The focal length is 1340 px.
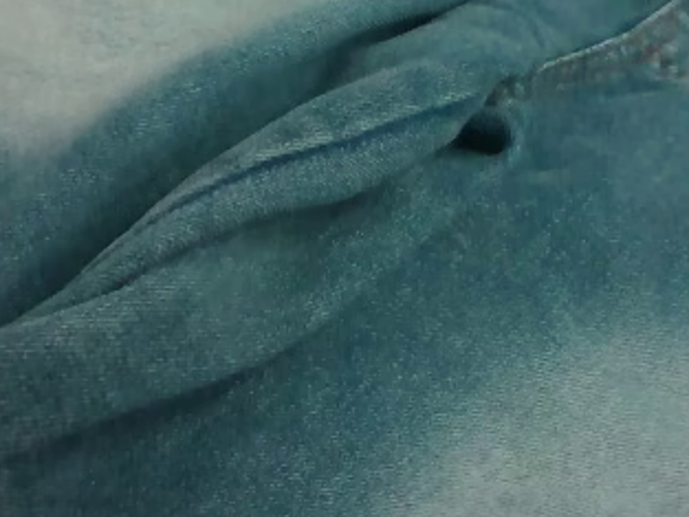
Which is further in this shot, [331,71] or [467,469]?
[331,71]

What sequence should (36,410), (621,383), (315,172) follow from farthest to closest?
(621,383) > (315,172) > (36,410)

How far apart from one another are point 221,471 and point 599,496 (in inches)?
3.27

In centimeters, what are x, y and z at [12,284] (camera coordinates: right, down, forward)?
(-6.2, 0.5, 25.1)

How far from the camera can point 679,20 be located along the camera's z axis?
400mm

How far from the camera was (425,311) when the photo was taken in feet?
0.97

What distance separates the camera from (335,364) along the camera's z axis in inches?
10.90

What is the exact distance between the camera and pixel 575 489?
0.920 ft

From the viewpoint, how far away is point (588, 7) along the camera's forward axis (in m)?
0.38

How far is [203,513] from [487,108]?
4.86 inches

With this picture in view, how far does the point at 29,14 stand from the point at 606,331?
15.1cm

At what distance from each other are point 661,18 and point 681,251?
8.8 centimetres

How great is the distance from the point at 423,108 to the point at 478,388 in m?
0.06

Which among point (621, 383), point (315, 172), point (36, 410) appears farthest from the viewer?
point (621, 383)

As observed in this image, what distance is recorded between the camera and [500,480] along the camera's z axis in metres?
0.27

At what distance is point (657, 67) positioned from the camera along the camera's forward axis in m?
0.39

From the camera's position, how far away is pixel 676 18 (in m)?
0.40

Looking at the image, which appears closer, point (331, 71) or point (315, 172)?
point (315, 172)

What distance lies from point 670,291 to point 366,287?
8.8 centimetres

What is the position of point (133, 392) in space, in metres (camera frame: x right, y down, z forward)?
(-0.037, 0.024, 0.235)

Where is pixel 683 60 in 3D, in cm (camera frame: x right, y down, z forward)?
(9.8, -5.7, 39.2)

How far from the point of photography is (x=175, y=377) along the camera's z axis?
24.3 cm

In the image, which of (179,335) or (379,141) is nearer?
(179,335)
